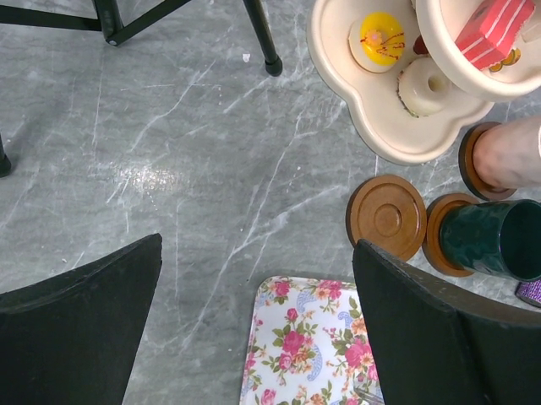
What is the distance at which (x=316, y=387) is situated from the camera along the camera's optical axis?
1.205 ft

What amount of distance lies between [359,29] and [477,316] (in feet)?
1.30

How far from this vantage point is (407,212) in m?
0.41

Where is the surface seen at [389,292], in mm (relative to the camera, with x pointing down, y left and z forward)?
(28, -38, 104)

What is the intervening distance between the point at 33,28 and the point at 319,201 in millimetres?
329

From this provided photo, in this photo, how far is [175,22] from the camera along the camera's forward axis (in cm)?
34.3

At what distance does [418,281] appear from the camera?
9.4 cm

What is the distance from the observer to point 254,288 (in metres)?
0.35

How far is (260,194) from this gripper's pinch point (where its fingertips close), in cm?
21.5

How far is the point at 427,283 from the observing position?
9.2 cm

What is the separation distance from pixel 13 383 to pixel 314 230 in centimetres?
32.9

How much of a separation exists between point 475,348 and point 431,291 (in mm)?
25

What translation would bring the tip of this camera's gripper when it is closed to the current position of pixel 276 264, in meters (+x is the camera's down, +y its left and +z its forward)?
(0.048, -0.014, 0.215)

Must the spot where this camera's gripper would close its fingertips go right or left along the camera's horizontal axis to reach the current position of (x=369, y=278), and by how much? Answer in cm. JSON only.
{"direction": "right", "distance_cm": 4.4}

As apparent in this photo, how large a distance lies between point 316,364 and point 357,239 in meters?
0.15

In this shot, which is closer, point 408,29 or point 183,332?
point 183,332

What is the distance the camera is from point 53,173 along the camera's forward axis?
30.4 centimetres

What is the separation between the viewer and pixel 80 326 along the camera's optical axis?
0.09 metres

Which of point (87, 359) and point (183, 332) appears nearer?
point (87, 359)

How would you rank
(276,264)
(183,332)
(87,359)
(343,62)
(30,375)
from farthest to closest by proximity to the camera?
(343,62), (276,264), (183,332), (87,359), (30,375)

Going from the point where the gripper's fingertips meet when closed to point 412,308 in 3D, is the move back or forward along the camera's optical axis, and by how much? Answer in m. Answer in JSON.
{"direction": "back", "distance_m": 0.062}

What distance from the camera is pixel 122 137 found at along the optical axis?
1.060ft

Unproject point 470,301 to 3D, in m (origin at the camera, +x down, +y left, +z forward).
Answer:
(0.023, -0.048, 0.078)

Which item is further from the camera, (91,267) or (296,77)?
(296,77)

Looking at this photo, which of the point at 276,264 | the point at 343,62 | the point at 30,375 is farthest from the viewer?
the point at 343,62

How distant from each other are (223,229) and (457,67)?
256 mm

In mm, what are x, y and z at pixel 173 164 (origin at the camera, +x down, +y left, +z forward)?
(-41, 97, 336)
